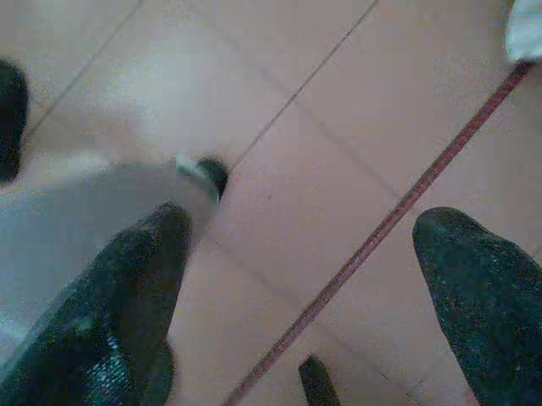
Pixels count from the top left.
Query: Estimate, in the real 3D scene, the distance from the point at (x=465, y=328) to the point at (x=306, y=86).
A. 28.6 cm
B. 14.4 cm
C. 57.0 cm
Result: C
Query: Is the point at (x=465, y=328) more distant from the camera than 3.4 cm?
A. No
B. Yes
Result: B
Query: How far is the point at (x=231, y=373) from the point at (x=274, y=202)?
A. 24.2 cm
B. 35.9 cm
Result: B
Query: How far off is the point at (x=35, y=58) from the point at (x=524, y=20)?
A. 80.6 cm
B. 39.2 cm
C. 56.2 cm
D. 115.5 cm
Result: A
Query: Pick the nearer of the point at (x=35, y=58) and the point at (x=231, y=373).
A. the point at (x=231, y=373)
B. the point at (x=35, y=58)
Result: B
